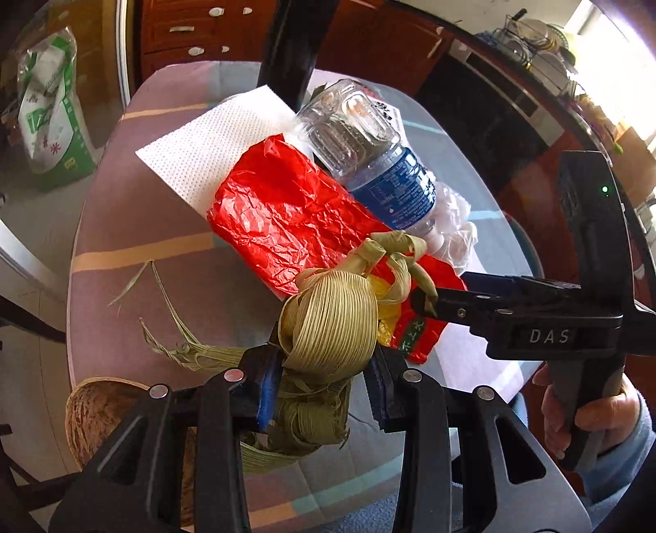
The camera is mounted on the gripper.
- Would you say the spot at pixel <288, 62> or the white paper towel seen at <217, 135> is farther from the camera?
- Looks like the spot at pixel <288, 62>.
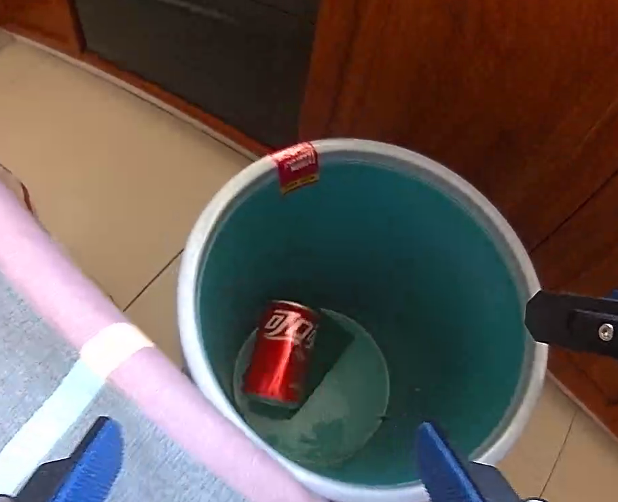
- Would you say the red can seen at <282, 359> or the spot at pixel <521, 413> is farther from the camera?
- Looks like the red can seen at <282, 359>.
